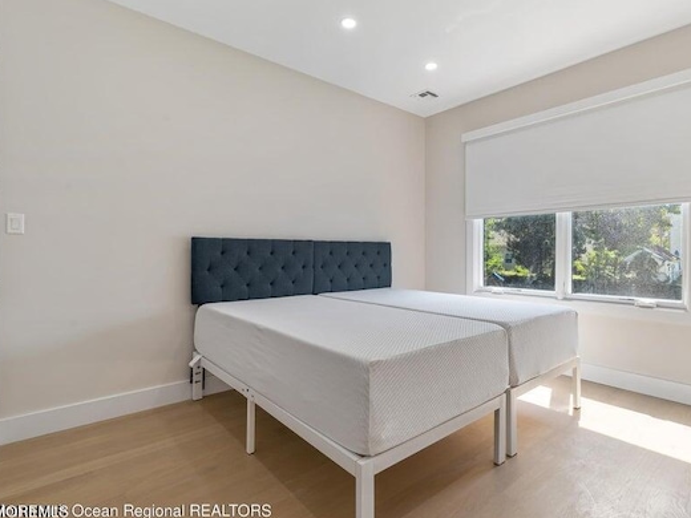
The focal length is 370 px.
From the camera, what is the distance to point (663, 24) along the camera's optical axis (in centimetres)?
243

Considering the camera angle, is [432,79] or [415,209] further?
[415,209]

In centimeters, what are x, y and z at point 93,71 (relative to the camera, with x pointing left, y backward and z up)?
(156, -237, 117)

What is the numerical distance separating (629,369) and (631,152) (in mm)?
1669

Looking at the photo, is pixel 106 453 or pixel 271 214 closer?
pixel 106 453

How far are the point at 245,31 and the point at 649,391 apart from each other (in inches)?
156

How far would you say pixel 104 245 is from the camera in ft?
7.96

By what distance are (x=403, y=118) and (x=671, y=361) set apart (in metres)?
3.29

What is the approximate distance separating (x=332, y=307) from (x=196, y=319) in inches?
39.7

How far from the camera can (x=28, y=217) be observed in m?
2.20

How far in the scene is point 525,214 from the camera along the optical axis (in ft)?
11.1

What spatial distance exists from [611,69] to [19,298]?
432cm

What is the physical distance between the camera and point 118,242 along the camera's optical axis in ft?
8.12

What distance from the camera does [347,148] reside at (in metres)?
3.66

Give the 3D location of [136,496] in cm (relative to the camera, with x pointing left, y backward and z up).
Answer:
(91, -168, -103)

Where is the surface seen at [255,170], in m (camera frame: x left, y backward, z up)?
(0.72, -3.05, 0.72)

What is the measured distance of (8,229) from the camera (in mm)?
2140

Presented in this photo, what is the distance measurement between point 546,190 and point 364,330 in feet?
7.90

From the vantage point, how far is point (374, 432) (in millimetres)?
1283

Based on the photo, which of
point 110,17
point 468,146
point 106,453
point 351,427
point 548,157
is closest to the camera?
point 351,427

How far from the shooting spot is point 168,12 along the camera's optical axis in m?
2.52

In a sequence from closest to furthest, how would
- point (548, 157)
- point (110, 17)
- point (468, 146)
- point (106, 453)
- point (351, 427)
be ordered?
point (351, 427) < point (106, 453) < point (110, 17) < point (548, 157) < point (468, 146)
